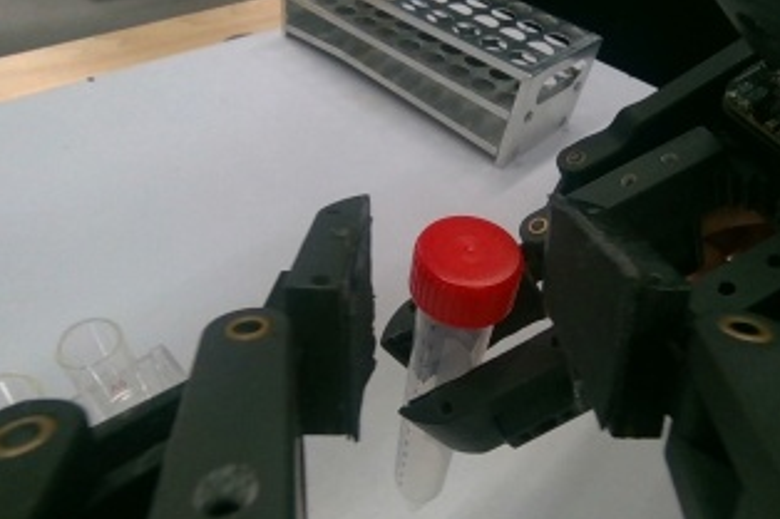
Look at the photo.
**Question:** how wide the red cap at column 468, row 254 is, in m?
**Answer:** 0.021m.

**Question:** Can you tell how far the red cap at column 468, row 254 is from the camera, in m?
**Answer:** 0.106m.

